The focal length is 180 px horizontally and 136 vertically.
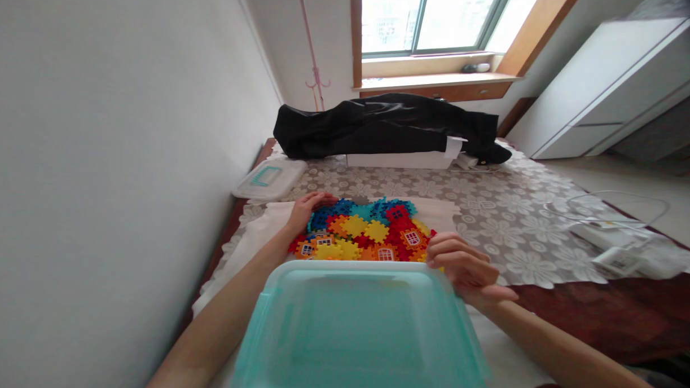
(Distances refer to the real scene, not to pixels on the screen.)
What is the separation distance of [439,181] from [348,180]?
28.9 centimetres

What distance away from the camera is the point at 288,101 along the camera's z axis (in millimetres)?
1403

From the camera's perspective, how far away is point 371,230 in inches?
14.65

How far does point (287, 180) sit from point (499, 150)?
27.33 inches

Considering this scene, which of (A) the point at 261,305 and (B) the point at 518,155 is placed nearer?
(A) the point at 261,305

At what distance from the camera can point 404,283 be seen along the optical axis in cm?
32.9

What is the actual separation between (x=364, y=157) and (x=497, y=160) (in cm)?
43.2

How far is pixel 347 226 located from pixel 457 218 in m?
0.286

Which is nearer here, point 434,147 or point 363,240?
point 363,240

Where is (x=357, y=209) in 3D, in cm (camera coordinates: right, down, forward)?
(2.9, 4.8, 41.9)

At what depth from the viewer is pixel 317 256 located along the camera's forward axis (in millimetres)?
353

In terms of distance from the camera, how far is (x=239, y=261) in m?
0.379

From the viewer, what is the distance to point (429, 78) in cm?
170.6

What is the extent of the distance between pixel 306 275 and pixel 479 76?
2.519m

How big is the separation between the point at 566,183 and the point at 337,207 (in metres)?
0.721

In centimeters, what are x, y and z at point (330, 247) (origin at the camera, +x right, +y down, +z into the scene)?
(-2.7, 14.1, 35.7)

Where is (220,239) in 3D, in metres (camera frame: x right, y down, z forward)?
(-0.311, 0.150, 0.462)

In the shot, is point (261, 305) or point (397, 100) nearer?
point (261, 305)

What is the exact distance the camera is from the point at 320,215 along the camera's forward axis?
16.89 inches

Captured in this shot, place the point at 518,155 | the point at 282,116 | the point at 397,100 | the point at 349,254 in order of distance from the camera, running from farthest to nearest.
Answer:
the point at 518,155
the point at 282,116
the point at 397,100
the point at 349,254

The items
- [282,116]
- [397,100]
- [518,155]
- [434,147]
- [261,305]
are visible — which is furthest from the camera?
[518,155]

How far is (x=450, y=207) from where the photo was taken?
1.531ft

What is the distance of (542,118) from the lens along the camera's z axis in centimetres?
174.4
